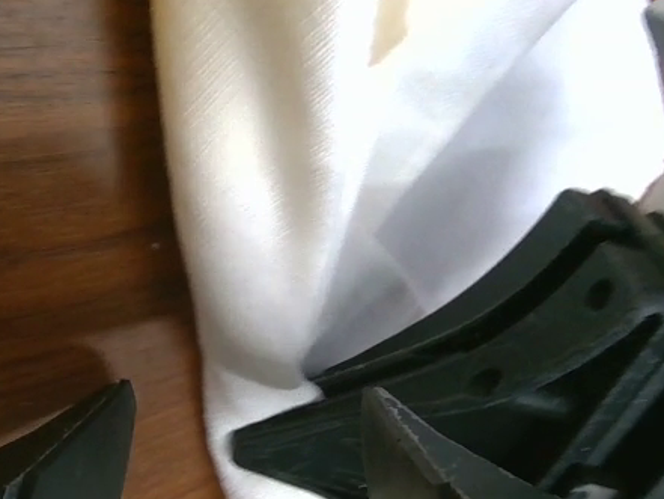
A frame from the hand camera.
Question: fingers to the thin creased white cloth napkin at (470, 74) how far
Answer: About 0.116 metres

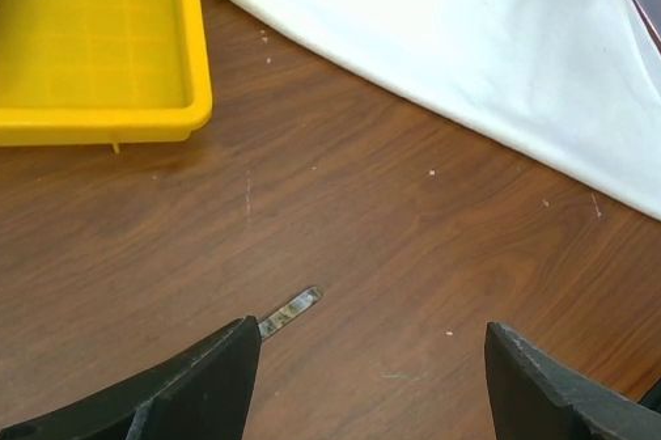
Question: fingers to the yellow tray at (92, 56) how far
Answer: About 0.348 metres

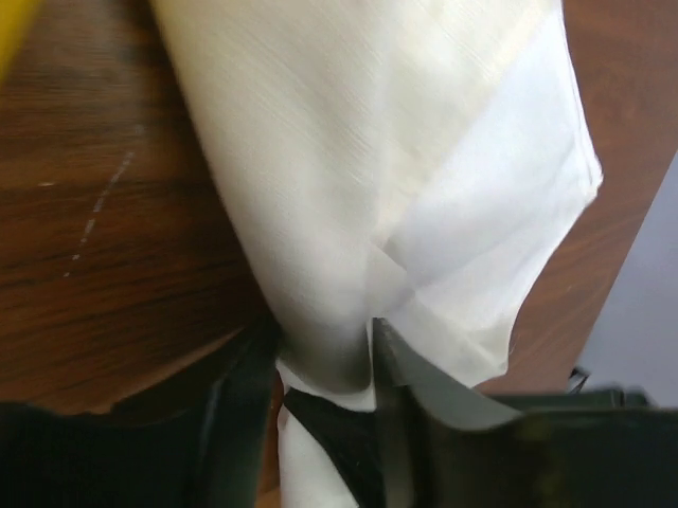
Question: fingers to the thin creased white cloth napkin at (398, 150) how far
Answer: About 0.071 metres

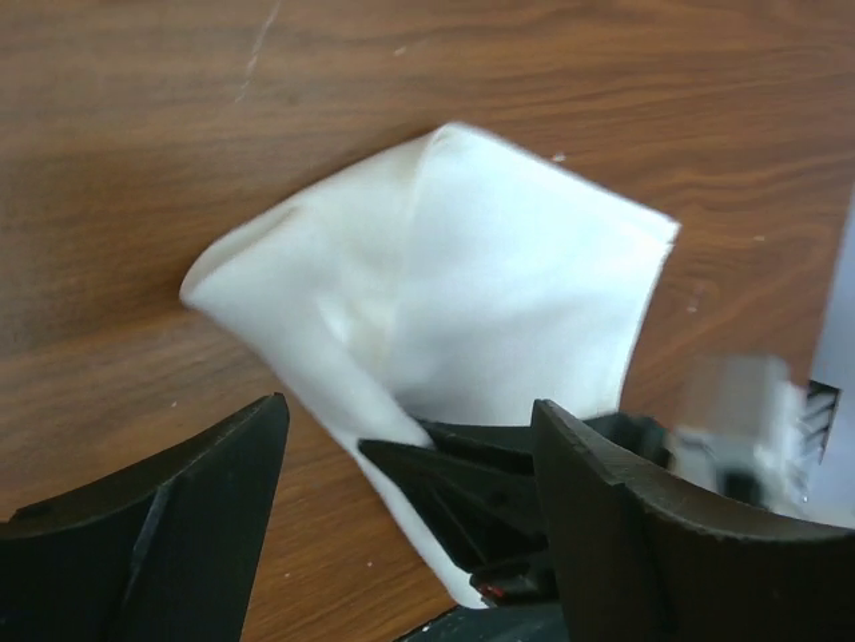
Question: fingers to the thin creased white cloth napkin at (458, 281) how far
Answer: About 0.129 metres

